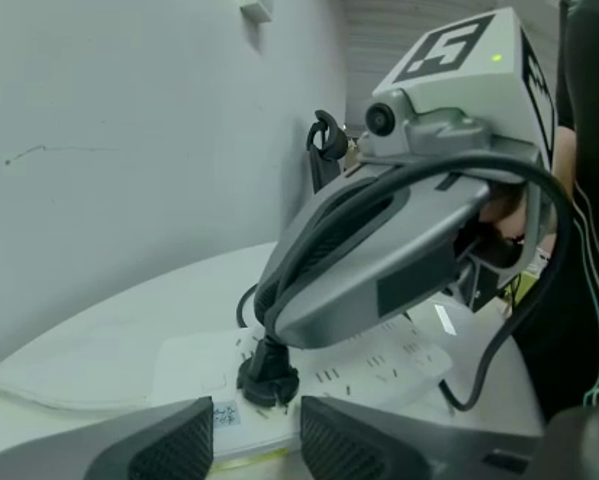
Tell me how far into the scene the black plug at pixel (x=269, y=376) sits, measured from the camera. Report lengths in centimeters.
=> 9.8 centimeters
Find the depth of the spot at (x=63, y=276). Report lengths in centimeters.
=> 16.4 centimeters
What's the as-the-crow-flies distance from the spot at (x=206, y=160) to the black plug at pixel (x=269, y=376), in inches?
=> 16.5 inches
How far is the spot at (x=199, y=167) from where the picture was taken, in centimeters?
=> 39.1 centimeters
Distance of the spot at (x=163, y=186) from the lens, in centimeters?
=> 31.3 centimeters
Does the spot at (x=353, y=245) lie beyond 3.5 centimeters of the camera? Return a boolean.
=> True
